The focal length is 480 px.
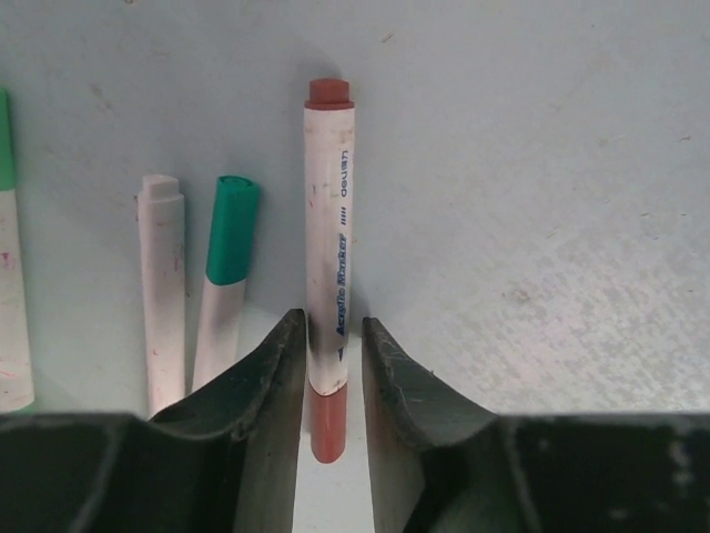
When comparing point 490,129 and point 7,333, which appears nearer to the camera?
point 490,129

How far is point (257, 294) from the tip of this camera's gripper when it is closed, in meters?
0.025

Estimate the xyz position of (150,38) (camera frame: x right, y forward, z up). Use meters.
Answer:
(-0.054, 0.123, 0.060)

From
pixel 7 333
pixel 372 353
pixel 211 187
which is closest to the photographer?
pixel 372 353

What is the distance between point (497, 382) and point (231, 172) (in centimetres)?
10.6

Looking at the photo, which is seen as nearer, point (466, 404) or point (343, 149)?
point (466, 404)

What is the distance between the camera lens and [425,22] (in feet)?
0.378

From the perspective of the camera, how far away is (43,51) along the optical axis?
0.127 meters

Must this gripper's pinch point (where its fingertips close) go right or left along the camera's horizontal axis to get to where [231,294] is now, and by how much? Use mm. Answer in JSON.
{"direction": "left", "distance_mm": 30}

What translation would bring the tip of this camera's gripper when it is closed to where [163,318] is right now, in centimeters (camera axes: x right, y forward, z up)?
(-5.4, 0.1, 0.2)

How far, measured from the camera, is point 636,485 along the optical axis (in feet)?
0.105

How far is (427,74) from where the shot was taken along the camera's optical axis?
12.0 cm

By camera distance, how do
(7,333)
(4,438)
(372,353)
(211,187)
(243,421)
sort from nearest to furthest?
(4,438), (243,421), (372,353), (211,187), (7,333)

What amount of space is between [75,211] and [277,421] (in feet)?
0.337

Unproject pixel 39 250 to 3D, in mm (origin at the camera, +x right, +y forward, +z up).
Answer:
(-105, 154, 5)

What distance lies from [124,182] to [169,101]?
0.029 m

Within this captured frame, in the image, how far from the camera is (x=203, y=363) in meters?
0.157

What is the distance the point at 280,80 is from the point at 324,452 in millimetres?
120

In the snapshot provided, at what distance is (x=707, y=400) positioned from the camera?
149 millimetres

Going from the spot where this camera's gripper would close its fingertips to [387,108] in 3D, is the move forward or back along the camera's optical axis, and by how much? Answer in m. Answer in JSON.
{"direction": "back", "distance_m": 0.025}

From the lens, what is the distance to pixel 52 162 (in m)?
0.141

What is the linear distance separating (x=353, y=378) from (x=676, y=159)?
0.363ft

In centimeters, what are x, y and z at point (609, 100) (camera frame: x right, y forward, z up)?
(6.2, 11.8, 4.1)

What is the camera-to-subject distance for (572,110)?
120mm

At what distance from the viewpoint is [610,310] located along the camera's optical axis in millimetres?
141

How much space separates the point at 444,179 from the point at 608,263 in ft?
0.171
